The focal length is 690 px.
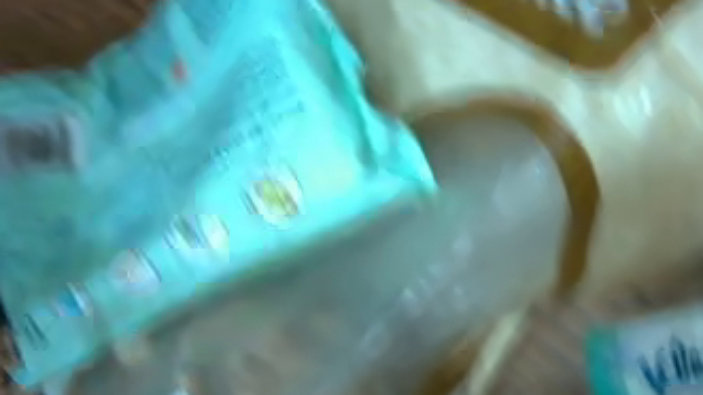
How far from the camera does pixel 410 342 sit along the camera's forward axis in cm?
12.6

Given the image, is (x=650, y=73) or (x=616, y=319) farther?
(x=616, y=319)

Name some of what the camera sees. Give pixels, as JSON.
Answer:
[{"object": "clear snack packet", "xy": [319, 385]}]

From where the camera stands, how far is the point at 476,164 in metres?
0.128

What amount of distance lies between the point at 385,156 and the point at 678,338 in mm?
65

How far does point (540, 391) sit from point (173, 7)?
0.404ft

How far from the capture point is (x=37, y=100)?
0.629 ft

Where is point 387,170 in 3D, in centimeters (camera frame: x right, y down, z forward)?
(0.7, -0.5, 13.4)

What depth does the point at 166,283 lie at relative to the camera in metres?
0.153

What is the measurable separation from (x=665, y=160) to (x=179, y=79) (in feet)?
0.345

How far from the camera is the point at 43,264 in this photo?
0.175 metres

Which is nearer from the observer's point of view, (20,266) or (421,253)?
(421,253)

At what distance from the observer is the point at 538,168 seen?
0.388 ft

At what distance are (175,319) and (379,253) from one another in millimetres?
53

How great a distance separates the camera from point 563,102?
11.9cm

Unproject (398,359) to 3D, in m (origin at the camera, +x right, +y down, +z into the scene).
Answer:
(0.009, 0.031, 0.129)

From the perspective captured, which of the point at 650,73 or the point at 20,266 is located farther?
the point at 20,266

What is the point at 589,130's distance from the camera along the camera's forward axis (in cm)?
11.6
